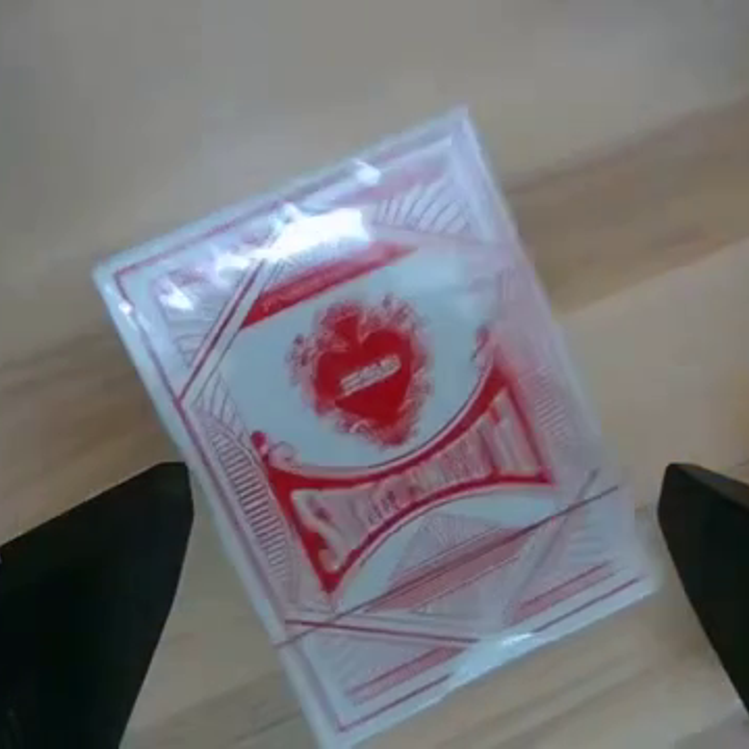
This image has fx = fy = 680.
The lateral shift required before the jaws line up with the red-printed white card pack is 1.6 cm to the left.
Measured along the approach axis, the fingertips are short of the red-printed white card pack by 0.6 cm.
